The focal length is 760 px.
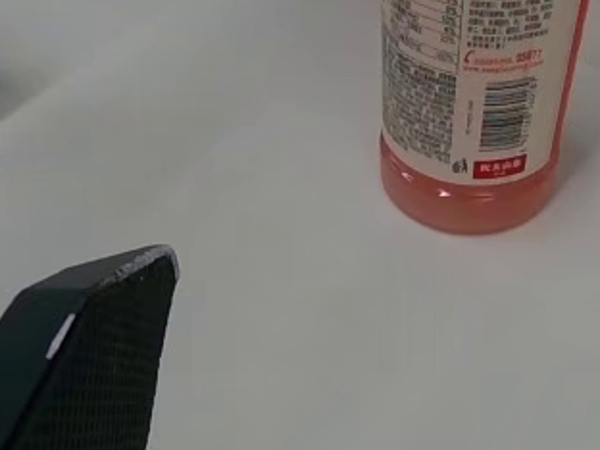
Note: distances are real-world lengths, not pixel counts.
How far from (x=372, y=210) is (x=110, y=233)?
3.62 inches

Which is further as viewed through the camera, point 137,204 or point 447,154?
point 137,204

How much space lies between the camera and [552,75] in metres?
0.211

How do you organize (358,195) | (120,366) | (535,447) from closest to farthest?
(120,366) < (535,447) < (358,195)

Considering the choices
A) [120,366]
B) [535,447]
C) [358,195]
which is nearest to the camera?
[120,366]

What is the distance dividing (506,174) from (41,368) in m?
0.192

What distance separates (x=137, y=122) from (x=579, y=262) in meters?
0.181

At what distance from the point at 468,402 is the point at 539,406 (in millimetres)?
20

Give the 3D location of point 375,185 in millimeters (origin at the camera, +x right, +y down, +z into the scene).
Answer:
(28, -15, 274)

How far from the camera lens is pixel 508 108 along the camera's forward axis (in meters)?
0.214

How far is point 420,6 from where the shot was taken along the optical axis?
205 millimetres

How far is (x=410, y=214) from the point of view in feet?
0.850

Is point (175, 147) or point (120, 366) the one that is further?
point (175, 147)

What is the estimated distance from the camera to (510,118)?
21.8cm

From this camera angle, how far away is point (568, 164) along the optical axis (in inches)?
10.74

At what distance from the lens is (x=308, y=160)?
0.939 ft

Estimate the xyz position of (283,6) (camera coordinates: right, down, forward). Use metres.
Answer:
(-0.007, -0.106, 0.364)

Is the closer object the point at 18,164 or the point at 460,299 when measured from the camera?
the point at 460,299

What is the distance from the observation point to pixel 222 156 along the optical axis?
293mm

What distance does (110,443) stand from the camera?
0.080 metres

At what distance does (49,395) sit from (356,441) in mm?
152

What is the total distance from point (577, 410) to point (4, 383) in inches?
7.00

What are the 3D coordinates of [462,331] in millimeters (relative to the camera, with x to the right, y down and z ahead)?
(50, 32, 228)
